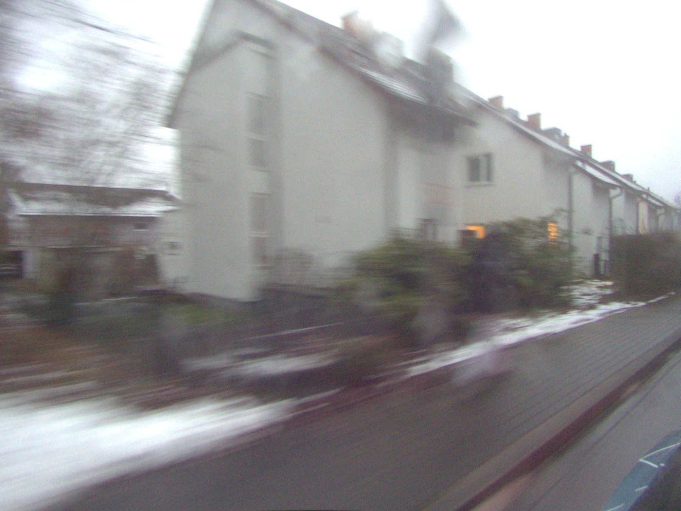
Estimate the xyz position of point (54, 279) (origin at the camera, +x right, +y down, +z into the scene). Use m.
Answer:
(-7.67, 0.62, 10.88)

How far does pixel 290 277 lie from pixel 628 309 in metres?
8.10

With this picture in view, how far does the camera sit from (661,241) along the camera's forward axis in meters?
12.3

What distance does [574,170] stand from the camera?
18.4m

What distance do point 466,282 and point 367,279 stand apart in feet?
6.39

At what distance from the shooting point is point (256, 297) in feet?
39.3

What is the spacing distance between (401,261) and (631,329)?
15.1 ft

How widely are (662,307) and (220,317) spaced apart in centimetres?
1117

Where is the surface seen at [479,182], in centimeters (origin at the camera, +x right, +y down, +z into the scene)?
(578, -297, 1807)

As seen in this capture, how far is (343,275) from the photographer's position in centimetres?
691

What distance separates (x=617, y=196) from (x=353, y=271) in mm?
24989

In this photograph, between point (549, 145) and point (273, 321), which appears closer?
point (273, 321)

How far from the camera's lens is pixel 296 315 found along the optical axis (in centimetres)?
1089

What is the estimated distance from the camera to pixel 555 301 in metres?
10.4

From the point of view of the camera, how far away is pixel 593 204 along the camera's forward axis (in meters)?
20.8

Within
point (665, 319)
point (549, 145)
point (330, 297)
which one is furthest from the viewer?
point (549, 145)

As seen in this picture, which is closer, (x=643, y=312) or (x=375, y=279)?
(x=375, y=279)

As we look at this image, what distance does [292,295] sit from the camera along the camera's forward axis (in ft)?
33.6

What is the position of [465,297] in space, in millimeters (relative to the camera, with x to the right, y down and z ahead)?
(1318, 425, 4597)

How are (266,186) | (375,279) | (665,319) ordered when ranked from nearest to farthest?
(375,279) → (665,319) → (266,186)

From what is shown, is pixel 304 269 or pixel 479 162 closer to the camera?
pixel 304 269

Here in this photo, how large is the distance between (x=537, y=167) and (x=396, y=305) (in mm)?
13007

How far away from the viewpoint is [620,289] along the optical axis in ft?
45.6
